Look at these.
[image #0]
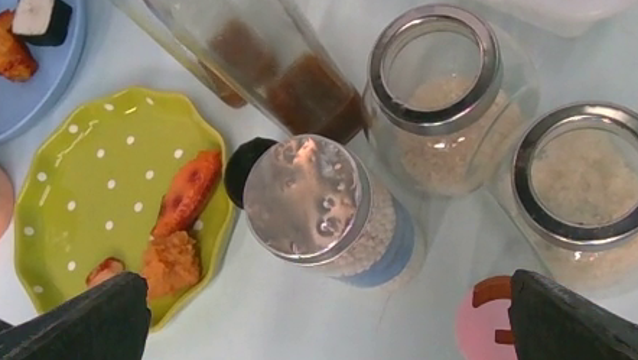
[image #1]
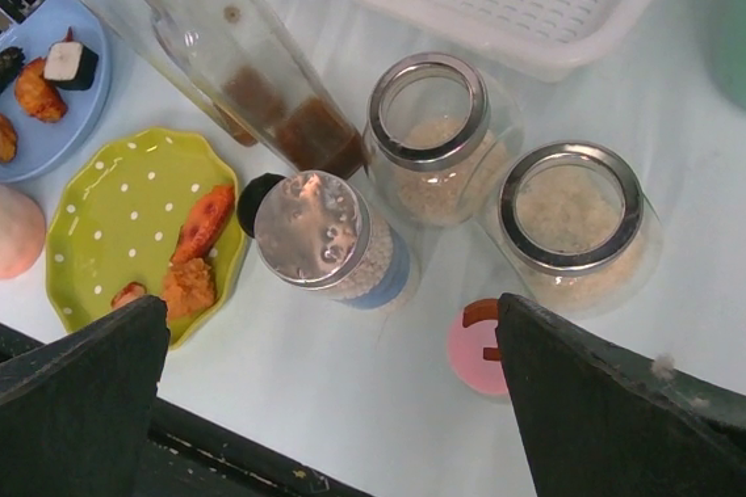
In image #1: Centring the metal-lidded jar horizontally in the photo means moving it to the left.
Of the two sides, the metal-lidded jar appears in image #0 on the right.
